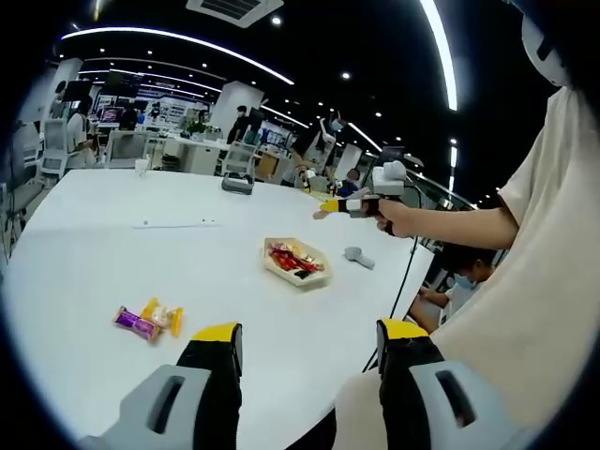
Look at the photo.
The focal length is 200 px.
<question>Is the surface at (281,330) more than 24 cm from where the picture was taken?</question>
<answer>Yes.</answer>
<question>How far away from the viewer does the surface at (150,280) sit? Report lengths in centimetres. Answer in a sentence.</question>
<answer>In this image, the depth of the surface at (150,280) is roughly 29.0 cm.</answer>
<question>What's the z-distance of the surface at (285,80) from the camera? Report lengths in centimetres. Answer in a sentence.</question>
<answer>The camera is separated from the surface at (285,80) by 345.8 cm.</answer>
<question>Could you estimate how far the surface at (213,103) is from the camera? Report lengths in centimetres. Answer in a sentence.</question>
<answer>Seen from the camera, the surface at (213,103) lies at a depth of 451.1 cm.</answer>
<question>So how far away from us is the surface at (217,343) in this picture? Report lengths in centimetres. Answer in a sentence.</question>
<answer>The distance from the camera to the surface at (217,343) comes out to 7.9 cm.</answer>
